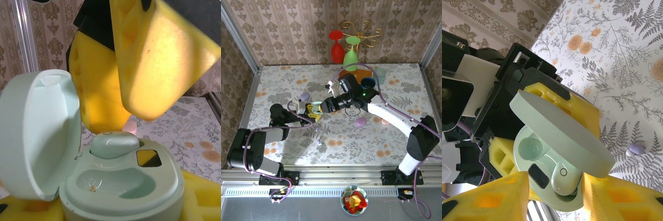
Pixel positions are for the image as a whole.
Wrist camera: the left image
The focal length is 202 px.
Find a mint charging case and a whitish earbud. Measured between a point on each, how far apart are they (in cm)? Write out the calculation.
Mint charging case: at (124, 189), depth ≈ 6.2 cm
Whitish earbud: at (114, 144), depth ≈ 8.0 cm
Offset in the image plane ≈ 1.1 cm
Depth offset = 8.0 − 6.2 = 1.8 cm
Distance = √(offset in the image plane² + depth offset²) = √(1.1² + 1.8²) = 2.1 cm
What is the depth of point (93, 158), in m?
0.08
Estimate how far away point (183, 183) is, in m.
0.06
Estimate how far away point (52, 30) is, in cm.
78.2
